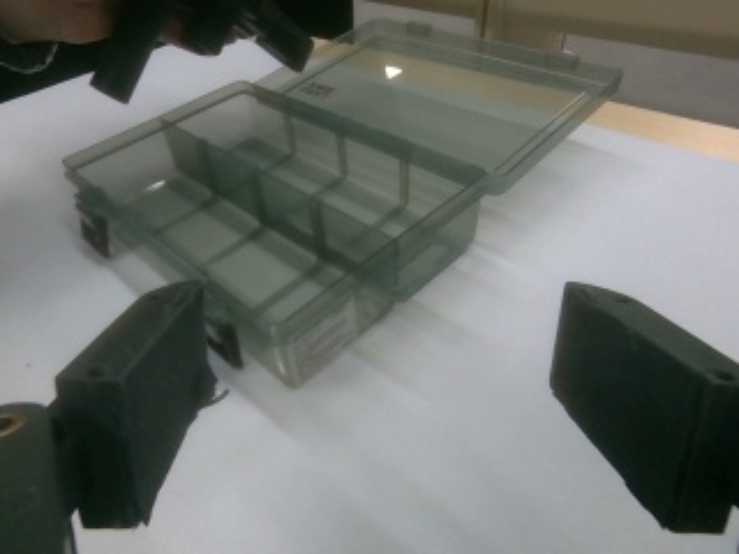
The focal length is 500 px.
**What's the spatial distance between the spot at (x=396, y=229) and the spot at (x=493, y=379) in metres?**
0.104 meters.

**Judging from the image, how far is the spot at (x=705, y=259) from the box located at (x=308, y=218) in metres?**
0.197 meters.

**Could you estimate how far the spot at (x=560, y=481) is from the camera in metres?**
0.177 meters.

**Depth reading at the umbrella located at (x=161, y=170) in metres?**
Can't see any umbrella.

